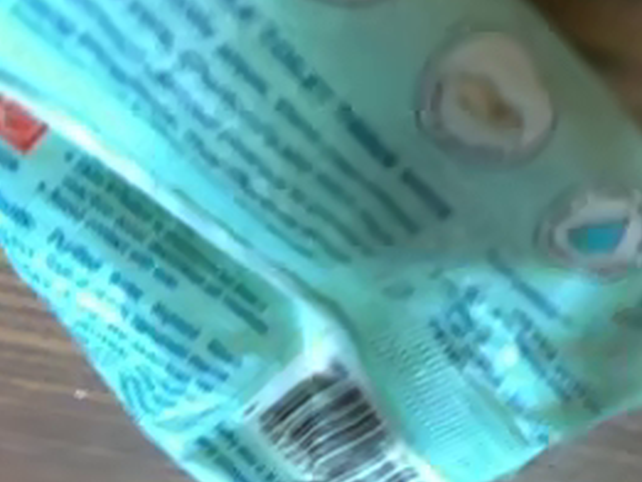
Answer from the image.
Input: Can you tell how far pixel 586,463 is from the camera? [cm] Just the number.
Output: 12.6
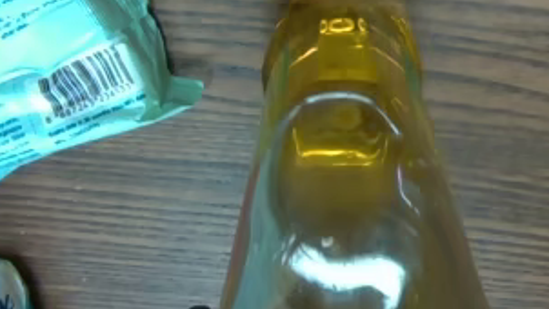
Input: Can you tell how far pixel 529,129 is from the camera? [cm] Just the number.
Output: 18.5
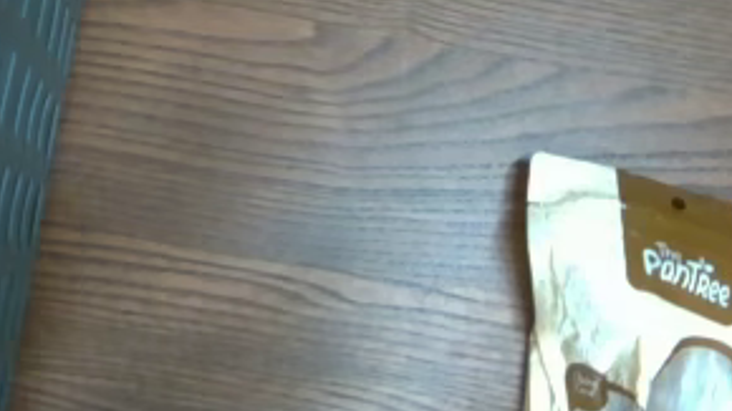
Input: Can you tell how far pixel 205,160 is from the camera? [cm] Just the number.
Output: 39.8
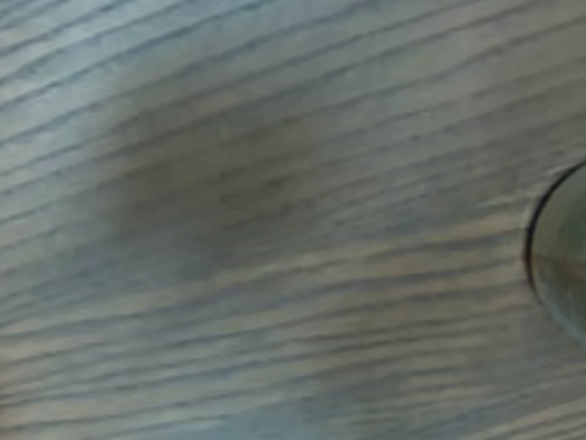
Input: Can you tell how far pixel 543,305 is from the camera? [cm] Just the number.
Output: 29.8
